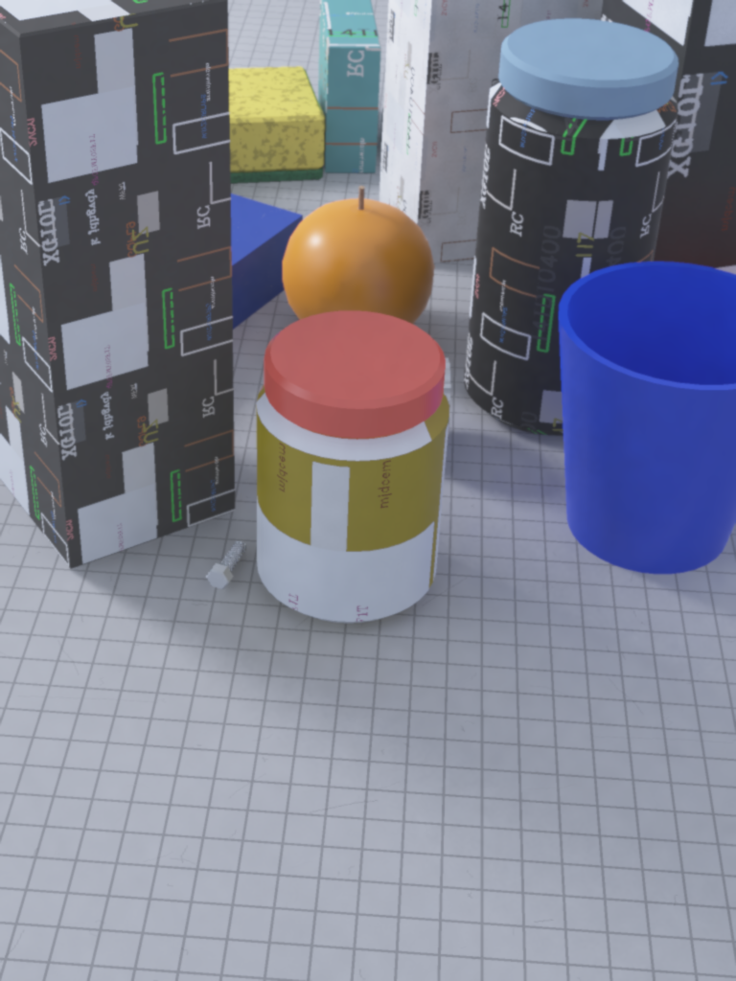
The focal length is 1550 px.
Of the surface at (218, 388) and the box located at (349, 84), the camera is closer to the surface at (218, 388).
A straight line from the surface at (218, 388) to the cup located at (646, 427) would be 151 millimetres long.
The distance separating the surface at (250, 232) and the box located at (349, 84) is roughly 142 millimetres.
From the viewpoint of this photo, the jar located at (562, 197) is 573 millimetres away.
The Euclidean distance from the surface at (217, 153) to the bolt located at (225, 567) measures 146 millimetres.
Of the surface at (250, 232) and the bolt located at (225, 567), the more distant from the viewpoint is the surface at (250, 232).
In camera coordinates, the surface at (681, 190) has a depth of 646 millimetres.
